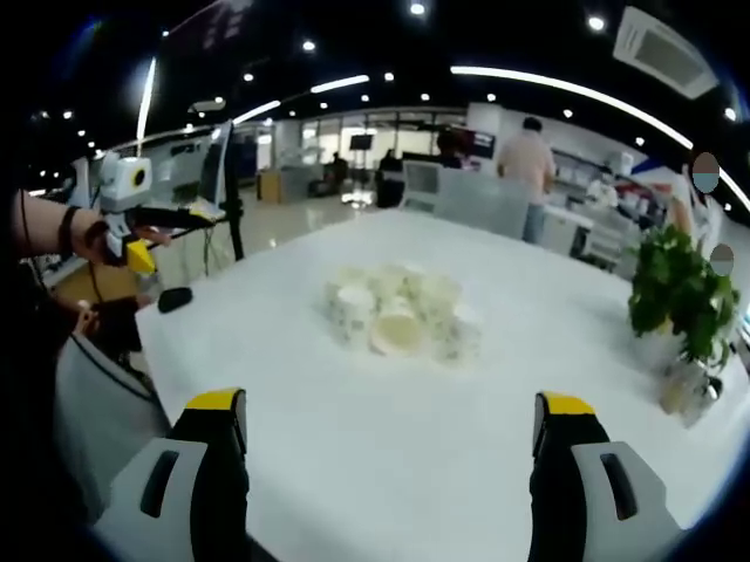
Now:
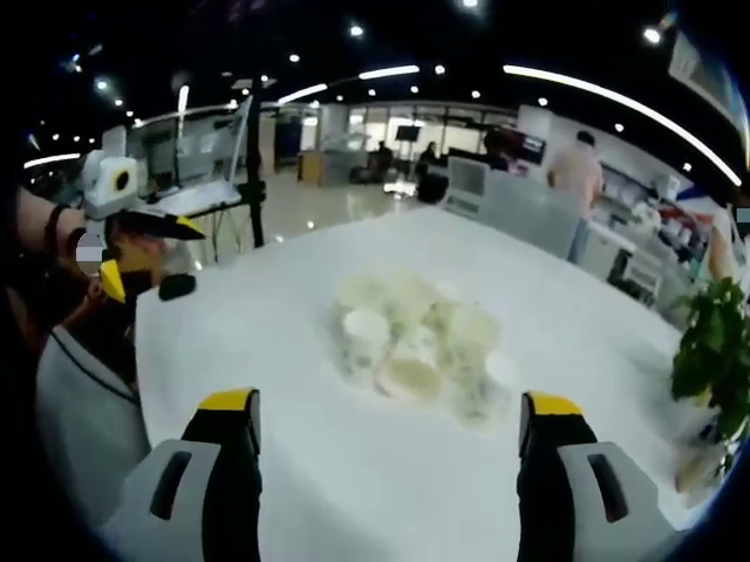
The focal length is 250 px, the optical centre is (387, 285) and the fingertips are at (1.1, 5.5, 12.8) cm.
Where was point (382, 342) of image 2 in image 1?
[370, 308]
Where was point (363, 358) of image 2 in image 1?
[357, 323]
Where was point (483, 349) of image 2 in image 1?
[451, 303]
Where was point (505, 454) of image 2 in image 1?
[485, 385]
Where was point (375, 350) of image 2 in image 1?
[366, 315]
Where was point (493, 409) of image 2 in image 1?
[467, 344]
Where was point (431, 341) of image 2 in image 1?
[407, 305]
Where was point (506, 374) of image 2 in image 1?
[471, 315]
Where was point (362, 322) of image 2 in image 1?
[352, 291]
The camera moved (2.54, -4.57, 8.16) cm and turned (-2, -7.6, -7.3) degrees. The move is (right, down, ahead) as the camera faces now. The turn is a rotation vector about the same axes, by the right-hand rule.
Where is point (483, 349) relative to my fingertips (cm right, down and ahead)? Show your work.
Match in image 1: (451, 303)
Lens distortion: too large to triangulate
Estimated depth ≈ 28.0 cm
Right of the camera ≈ 11.6 cm
Down from the camera ≈ 7.8 cm
From the fingertips = (right, down, depth) − fingertips = (11.6, 7.8, 28.0) − (1.1, 5.5, 12.8) = (10.5, 2.3, 15.2) cm
Would closing now pinch that exact spot? no
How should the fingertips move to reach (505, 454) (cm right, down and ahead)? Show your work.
Match in image 1: (485, 385)
Lens distortion: too large to triangulate
Estimated depth ≈ 22.2 cm
Right of the camera ≈ 14.0 cm
Down from the camera ≈ 20.3 cm
From the fingertips = (right, down, depth) − fingertips = (14.0, 20.3, 22.2) − (1.1, 5.5, 12.8) = (12.9, 14.8, 9.4) cm
Would closing now pinch that exact spot? no
